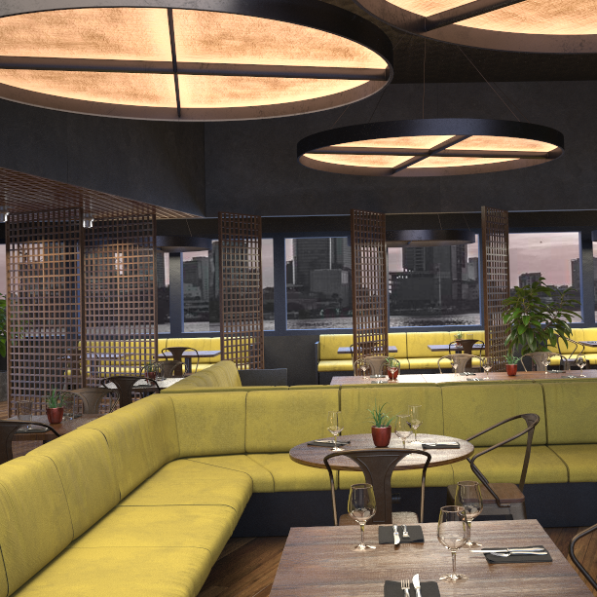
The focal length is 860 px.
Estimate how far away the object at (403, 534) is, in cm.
300.5
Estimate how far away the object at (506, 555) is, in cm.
276.2
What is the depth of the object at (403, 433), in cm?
450.8
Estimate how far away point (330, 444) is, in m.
4.878
